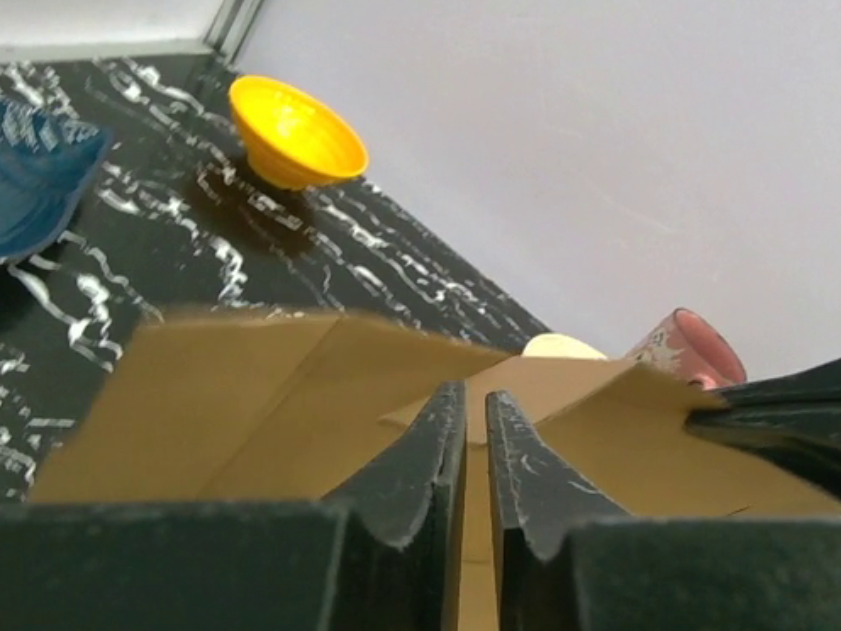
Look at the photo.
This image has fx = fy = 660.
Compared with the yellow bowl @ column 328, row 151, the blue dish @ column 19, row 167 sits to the left in the photo.
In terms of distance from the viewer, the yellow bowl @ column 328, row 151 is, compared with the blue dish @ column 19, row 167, farther.
